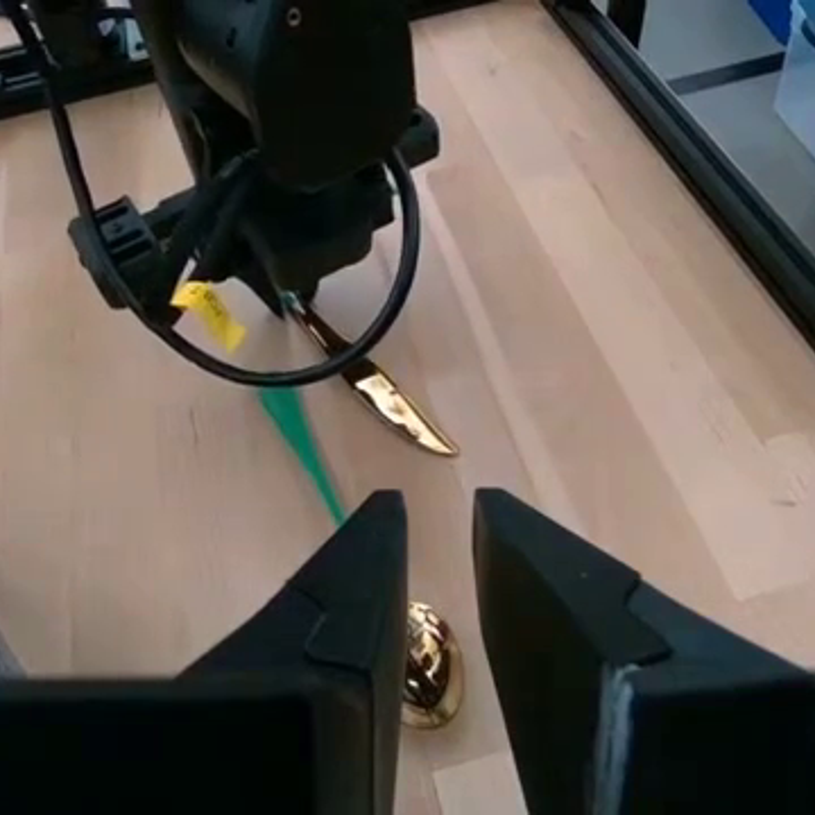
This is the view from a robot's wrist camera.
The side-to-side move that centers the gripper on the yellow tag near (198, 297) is 90 mm to the left.
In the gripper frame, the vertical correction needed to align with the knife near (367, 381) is 69 mm down.
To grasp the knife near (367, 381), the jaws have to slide left.
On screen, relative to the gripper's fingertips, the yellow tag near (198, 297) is higher.
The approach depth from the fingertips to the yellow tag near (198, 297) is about 243 mm.
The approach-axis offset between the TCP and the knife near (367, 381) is 272 mm.
